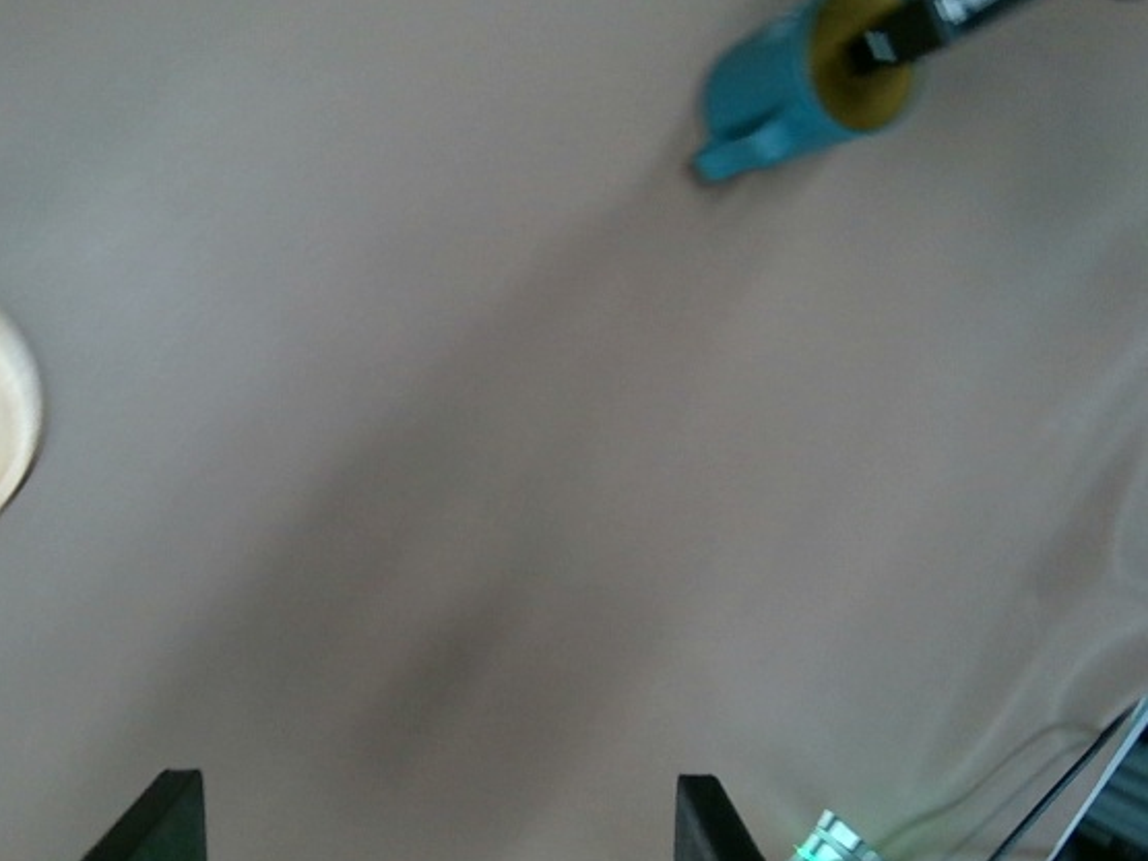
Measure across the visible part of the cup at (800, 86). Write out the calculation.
Actual span ≈ 6.9 cm
Edge pixels: (779, 20), (820, 148)
Span in the image = sqrt((820 - 779)^2 + (148 - 20)^2) = 134 px
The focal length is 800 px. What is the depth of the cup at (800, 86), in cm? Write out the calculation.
Distance = focal length * actual span / span in the image = 800 * 6.9 / 134 = 41.2 cm
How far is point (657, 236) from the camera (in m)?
0.490
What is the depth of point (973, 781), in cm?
65.7
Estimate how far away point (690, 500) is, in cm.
52.4
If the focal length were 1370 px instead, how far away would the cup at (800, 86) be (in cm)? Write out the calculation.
Distance = focal length * actual span / span in the image = 1370 * 6.9 / 134 = 70.5 cm
